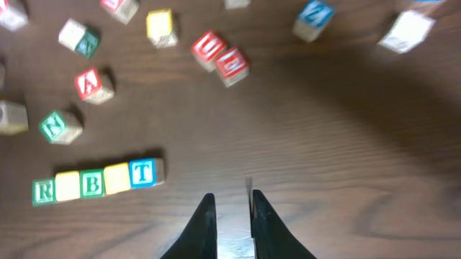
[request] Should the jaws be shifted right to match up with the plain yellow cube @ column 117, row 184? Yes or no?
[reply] no
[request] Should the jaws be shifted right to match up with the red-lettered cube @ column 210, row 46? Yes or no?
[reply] no
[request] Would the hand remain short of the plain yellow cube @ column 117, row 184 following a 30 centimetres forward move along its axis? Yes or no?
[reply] no
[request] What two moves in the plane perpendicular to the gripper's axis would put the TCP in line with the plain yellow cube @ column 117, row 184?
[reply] To line the gripper up with the plain yellow cube @ column 117, row 184 in its own frame, it should move 12.8 centimetres left and 9.9 centimetres down.
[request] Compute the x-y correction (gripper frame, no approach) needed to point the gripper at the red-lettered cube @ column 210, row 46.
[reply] The gripper should go 2.3 centimetres left and 4.4 centimetres up.
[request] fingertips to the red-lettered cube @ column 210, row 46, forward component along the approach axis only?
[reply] 22.4 centimetres in the pointing direction.
